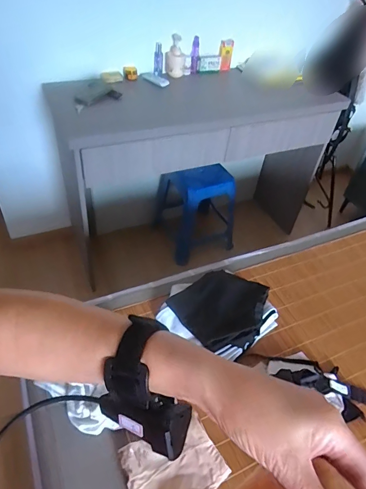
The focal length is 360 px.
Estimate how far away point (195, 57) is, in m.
1.537
